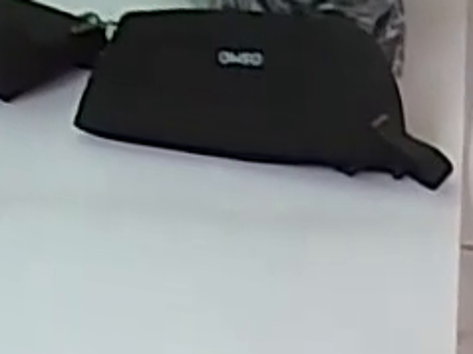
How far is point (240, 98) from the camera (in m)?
0.65
